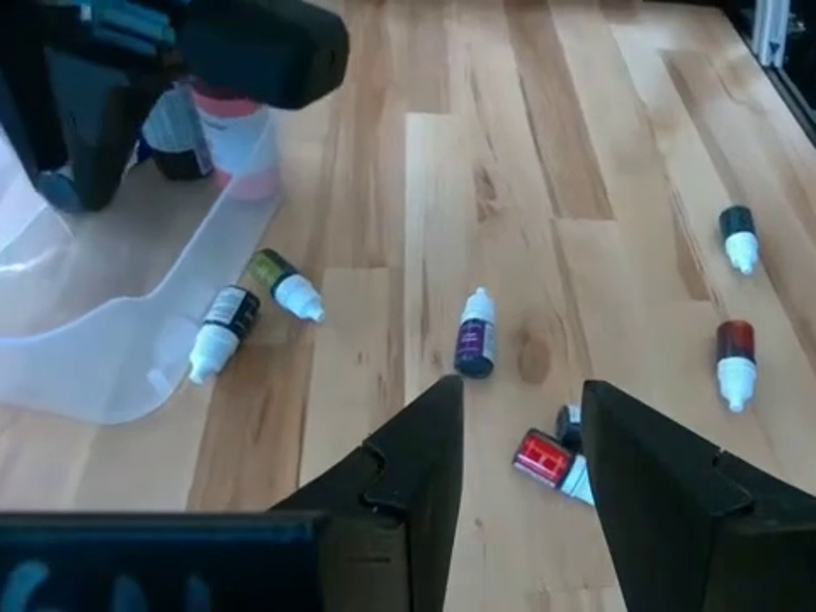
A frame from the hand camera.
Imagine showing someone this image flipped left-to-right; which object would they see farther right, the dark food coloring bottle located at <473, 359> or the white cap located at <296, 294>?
The white cap.
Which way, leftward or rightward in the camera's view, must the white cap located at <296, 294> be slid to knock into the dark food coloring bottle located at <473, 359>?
Rightward.
